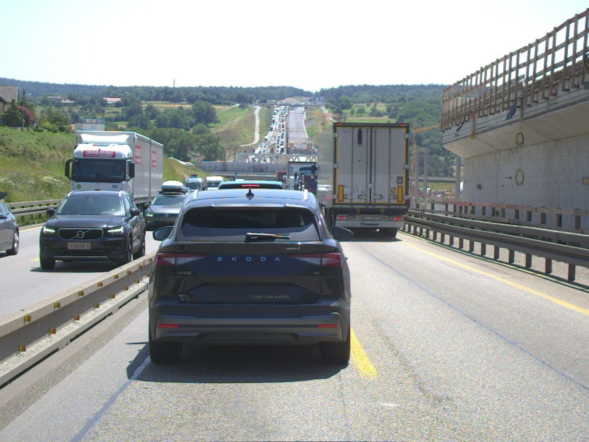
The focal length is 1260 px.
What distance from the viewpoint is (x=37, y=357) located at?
11139mm

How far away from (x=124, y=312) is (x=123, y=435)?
8511 millimetres

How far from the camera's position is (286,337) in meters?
10.3

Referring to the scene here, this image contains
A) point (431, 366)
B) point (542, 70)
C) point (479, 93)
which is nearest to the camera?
point (431, 366)

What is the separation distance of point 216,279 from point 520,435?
10.2 ft

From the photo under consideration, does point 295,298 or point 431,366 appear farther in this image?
point 431,366

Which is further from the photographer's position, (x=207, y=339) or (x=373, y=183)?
(x=373, y=183)

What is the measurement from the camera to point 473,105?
55321 millimetres

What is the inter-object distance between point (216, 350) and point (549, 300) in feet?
31.9

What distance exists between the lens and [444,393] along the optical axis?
9990 mm

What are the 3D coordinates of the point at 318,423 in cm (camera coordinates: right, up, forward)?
(17, -139, 871)

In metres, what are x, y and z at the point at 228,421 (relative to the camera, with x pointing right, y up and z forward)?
(-0.45, -1.36, 8.64)

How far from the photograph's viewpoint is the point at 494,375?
11073 millimetres

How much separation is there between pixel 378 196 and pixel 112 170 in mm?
17740

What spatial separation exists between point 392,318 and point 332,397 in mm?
6457

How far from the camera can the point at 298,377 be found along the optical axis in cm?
1086

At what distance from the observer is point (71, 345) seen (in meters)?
12.7

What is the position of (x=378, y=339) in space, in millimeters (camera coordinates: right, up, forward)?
(918, -1286, 13780)

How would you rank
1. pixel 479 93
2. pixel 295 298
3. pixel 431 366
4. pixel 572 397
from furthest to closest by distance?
pixel 479 93
pixel 431 366
pixel 295 298
pixel 572 397

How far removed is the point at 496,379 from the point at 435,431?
261 cm

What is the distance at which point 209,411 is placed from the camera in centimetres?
906

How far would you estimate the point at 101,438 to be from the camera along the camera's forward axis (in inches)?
315
